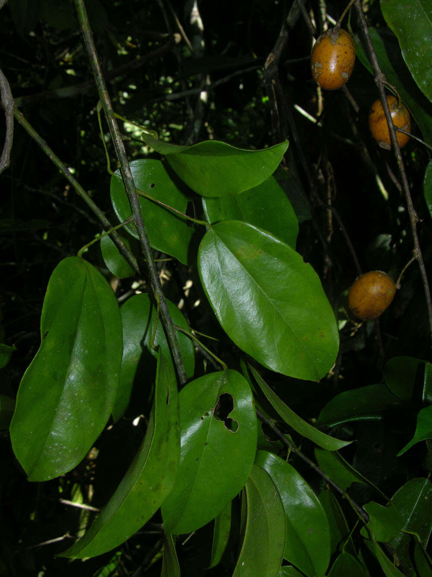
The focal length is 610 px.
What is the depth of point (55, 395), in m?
0.242
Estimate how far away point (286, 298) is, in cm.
26.3
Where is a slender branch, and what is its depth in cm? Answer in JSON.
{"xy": [77, 188], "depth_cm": 26.5}
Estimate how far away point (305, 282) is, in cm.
26.2
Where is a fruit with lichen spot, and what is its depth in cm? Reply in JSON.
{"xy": [333, 59], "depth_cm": 29.0}
